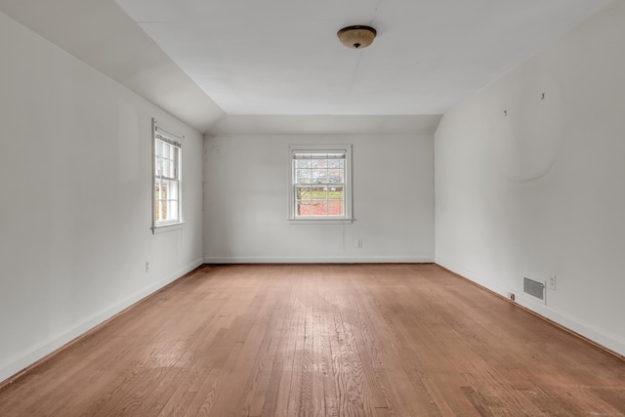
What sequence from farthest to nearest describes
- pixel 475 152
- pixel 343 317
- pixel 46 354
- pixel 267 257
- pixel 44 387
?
pixel 267 257 → pixel 475 152 → pixel 343 317 → pixel 46 354 → pixel 44 387

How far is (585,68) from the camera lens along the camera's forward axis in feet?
9.32

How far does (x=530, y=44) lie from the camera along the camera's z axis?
3.26m

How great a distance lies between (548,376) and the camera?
87.2 inches

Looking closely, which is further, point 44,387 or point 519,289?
point 519,289

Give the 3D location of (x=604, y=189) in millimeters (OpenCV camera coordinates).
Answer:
(2122, -135, 2674)

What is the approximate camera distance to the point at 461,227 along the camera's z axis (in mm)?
5262

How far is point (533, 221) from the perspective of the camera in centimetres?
353

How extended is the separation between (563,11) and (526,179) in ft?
4.97

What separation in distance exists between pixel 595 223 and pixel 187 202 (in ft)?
16.0

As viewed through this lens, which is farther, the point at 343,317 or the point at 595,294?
the point at 343,317

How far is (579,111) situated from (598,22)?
0.63m

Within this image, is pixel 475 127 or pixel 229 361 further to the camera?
pixel 475 127

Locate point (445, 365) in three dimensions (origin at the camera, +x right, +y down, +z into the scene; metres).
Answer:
(0.86, 1.01, 2.37)

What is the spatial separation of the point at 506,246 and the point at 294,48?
3020 millimetres

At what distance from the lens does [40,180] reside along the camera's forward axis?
2555 millimetres

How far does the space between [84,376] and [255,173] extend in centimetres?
447

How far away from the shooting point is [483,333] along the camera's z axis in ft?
9.73

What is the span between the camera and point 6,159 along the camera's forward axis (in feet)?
7.44

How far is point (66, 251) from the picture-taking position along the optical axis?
112 inches

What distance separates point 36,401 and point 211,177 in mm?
4677

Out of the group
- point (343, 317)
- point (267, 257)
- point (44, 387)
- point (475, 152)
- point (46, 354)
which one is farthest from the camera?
point (267, 257)

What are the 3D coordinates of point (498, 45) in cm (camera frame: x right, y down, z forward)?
(166, -145, 329)
